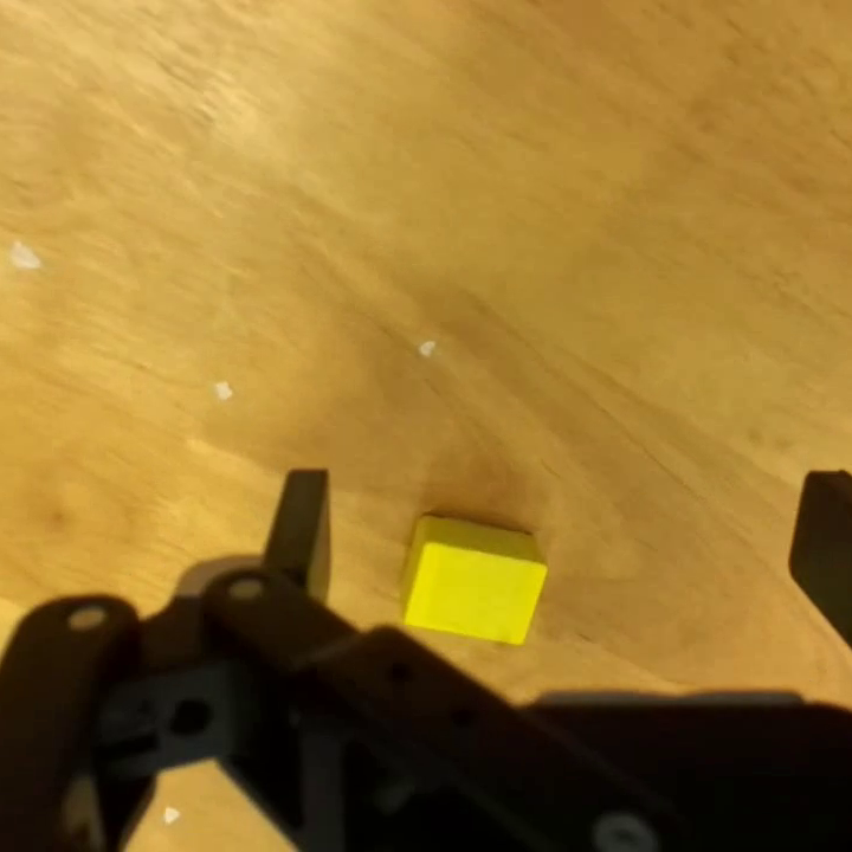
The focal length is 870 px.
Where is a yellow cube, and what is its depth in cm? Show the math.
Location: (472, 581)
Opposite edges: (406, 567), (540, 591)
Apparent size = sqrt((540 - 406)^2 + (591 - 567)^2) = 136 px
Real size ≈ 3.9 cm
Distance from the camera = focal length * real size / apparent size = 870 * 3.9 / 136 = 24.9 cm
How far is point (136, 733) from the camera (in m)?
0.111
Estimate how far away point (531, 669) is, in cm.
28.1
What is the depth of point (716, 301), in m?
0.242
